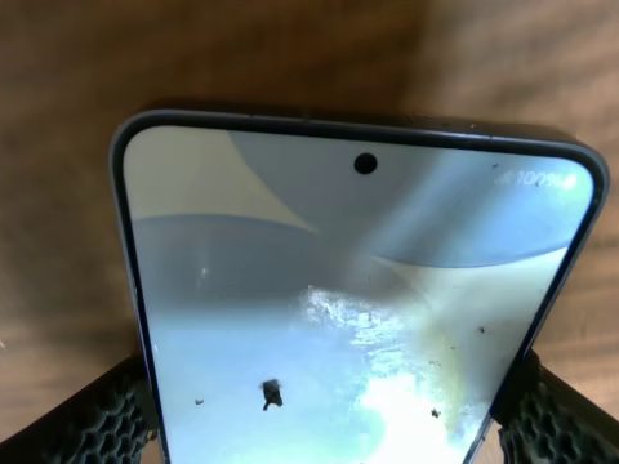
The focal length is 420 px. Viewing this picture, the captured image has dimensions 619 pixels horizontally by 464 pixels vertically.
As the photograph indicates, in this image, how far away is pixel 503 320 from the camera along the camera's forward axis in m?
0.074

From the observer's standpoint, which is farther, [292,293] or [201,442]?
[201,442]

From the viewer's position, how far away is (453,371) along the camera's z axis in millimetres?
80

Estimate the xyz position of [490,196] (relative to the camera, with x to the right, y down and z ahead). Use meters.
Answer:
(0.027, -0.005, 0.062)

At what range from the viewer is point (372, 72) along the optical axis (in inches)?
2.38

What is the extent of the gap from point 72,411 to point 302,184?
0.051m

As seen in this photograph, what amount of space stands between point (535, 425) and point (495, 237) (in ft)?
0.125

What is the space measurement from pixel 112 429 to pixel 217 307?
0.098ft

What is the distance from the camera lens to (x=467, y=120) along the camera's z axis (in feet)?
0.207

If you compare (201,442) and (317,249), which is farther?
(201,442)

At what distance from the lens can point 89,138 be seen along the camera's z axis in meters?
0.066

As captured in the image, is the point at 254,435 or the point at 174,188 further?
the point at 254,435

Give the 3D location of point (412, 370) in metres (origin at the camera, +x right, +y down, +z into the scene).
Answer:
(0.020, 0.026, 0.080)

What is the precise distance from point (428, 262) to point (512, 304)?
1.9 centimetres

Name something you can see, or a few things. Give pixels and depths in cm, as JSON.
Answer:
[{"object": "phone", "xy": [360, 284], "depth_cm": 6.9}]

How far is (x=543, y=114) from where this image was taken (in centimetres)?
6.5

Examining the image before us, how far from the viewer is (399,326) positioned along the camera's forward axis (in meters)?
0.074

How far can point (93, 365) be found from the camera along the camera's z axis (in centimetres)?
9.5
